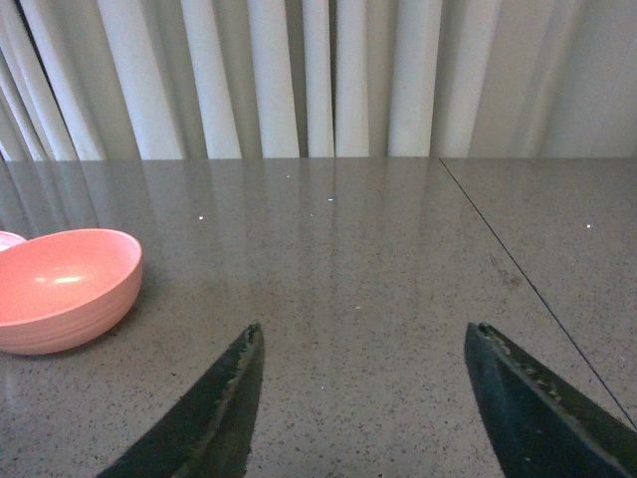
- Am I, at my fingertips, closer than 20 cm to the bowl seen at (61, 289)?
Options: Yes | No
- No
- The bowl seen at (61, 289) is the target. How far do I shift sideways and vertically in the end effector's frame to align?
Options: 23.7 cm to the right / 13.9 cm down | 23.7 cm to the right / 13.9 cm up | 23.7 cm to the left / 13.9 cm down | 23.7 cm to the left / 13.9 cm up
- 23.7 cm to the left / 13.9 cm down
